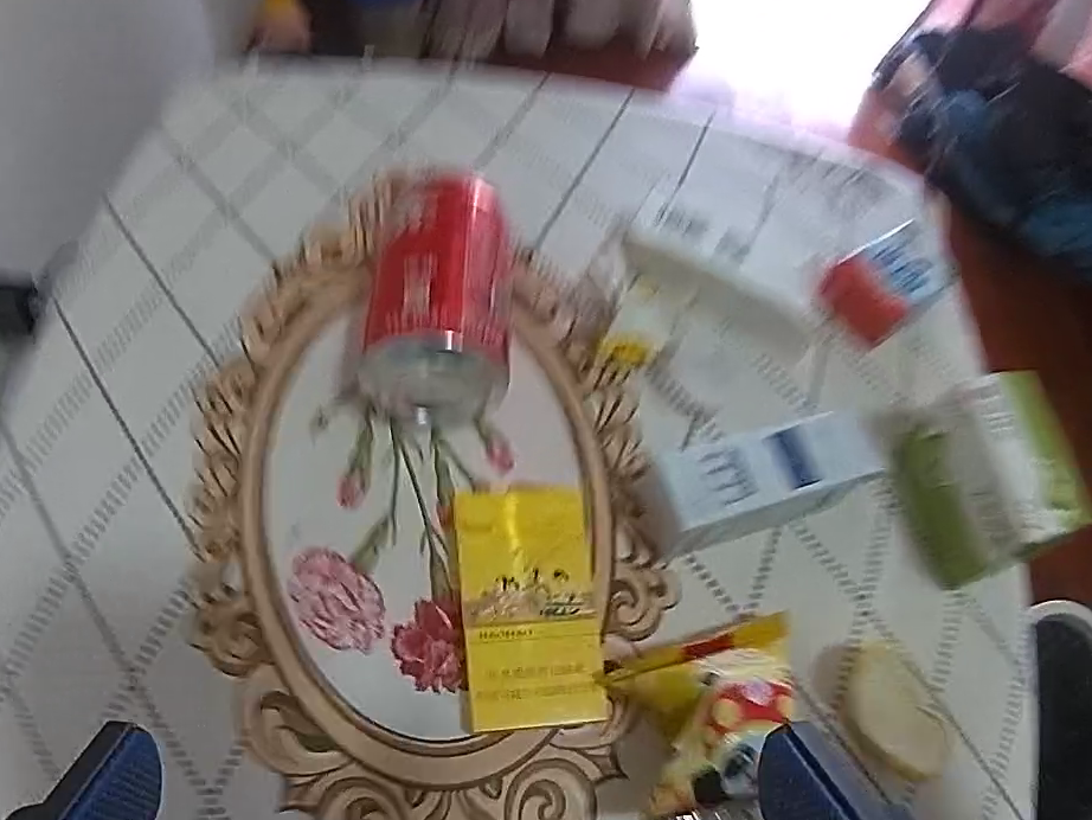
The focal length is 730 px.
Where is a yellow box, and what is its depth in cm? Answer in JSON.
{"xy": [527, 604], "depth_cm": 28.5}
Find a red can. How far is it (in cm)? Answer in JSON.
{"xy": [438, 290], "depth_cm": 27.9}
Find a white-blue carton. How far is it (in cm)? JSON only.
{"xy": [763, 479], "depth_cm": 28.7}
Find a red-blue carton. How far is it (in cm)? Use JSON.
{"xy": [882, 283], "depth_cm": 33.7}
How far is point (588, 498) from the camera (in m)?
0.316
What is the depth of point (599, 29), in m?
1.124
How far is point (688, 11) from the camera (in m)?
1.079
